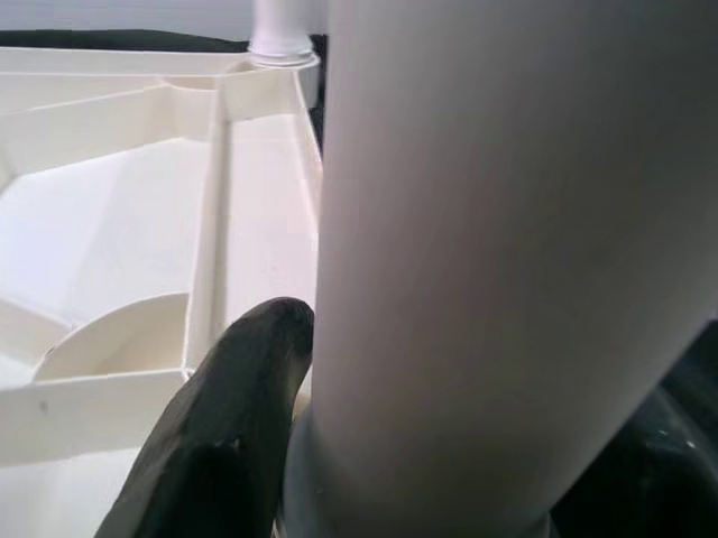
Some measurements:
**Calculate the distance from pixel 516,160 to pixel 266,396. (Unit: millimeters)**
44 mm.

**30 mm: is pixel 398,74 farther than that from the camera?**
Yep.

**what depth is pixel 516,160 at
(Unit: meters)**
0.045 m.

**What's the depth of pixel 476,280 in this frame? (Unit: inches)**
2.1 in.

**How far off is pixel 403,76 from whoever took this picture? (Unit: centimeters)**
4.6 cm.

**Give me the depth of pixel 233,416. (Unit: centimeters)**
5.8 cm.

